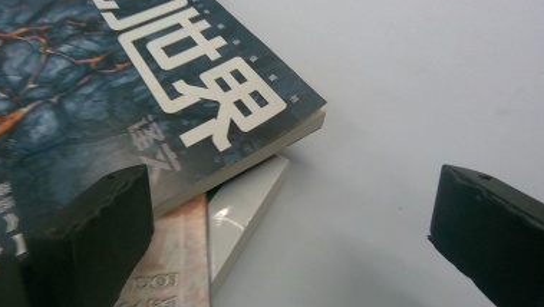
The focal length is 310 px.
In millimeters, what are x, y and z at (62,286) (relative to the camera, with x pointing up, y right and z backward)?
(-25, -39, -56)

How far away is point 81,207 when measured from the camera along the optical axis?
6.4 cm

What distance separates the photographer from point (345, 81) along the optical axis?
0.173 m

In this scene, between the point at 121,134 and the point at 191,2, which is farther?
the point at 191,2

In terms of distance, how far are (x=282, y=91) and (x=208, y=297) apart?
0.275ft

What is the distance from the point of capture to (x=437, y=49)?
190 millimetres

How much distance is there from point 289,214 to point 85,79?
0.105 metres

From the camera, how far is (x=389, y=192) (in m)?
0.137

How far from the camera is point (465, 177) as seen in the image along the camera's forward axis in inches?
3.03

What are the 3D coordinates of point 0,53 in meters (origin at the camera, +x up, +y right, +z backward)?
(0.045, -0.122, -0.137)

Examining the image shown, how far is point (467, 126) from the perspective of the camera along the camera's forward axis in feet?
0.521

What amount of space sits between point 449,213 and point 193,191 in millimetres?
80

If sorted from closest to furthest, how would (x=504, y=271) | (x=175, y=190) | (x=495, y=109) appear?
(x=504, y=271), (x=175, y=190), (x=495, y=109)

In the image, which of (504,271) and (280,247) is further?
(280,247)

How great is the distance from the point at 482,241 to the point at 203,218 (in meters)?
0.083

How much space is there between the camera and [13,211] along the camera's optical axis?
9.2 cm

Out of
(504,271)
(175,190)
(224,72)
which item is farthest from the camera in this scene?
(224,72)

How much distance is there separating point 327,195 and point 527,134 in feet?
0.357

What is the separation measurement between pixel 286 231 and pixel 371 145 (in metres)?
0.060

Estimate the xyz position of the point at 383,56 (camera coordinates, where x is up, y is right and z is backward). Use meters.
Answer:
(0.057, 0.065, -0.185)

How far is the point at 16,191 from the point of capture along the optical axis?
105mm

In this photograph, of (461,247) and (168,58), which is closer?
(461,247)

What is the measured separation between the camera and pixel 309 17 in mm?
202
